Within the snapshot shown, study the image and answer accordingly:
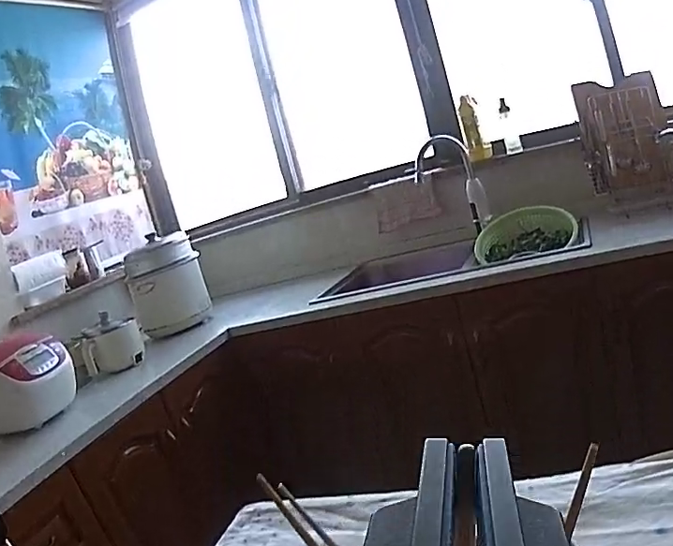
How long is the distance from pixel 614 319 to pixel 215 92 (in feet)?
6.211

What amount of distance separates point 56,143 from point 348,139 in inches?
46.92

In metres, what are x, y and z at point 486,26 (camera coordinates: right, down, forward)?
(0.516, -0.917, 1.944)

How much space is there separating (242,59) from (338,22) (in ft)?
1.478

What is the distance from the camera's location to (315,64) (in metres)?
2.236

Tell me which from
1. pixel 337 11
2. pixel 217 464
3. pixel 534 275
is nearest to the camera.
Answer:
pixel 534 275

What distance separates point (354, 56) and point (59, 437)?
5.600 feet

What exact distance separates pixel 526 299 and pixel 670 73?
1.094 m

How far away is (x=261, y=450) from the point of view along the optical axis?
176.5cm

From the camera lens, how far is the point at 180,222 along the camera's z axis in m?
2.642

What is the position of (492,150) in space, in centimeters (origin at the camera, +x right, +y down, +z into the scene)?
(51.1, -41.6, 185.5)

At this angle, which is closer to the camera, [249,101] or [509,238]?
[509,238]

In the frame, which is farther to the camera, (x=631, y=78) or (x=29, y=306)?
(x=29, y=306)

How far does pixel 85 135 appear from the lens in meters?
2.249

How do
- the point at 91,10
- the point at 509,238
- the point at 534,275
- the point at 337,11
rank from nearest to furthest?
the point at 534,275 < the point at 509,238 < the point at 337,11 < the point at 91,10

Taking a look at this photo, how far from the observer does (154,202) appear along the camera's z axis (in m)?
2.577

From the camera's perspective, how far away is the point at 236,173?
2476 millimetres

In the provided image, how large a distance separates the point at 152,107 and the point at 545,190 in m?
1.811

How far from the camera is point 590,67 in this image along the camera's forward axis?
1.824 m

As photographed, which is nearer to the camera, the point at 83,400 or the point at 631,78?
the point at 83,400

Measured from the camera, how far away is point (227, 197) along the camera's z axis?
2.521m

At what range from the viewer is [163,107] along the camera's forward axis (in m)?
2.536

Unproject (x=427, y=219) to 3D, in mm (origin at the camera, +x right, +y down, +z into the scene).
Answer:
(313, -185, 1977)
